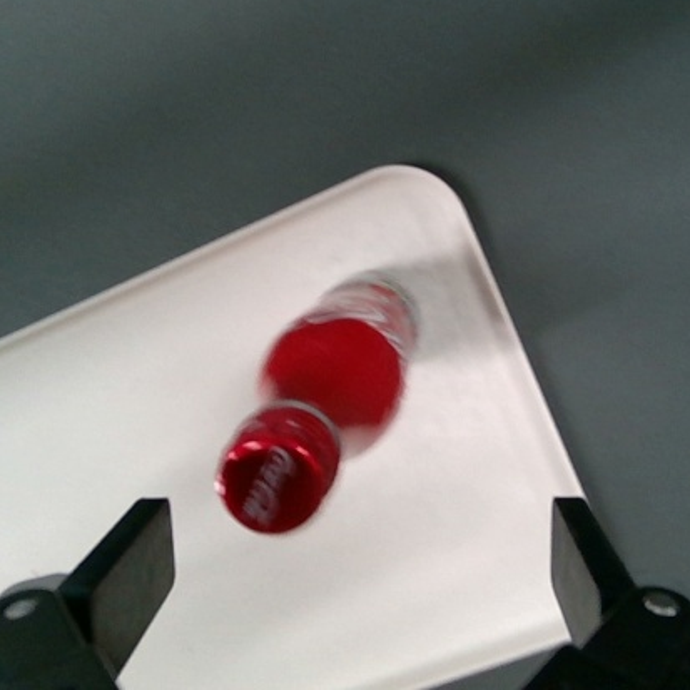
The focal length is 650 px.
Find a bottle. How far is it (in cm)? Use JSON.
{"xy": [308, 423], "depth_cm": 16.5}
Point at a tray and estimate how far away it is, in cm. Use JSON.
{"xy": [55, 441], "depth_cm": 35.0}
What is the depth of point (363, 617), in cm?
35.3
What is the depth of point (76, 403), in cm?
34.6
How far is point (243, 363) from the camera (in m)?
0.338
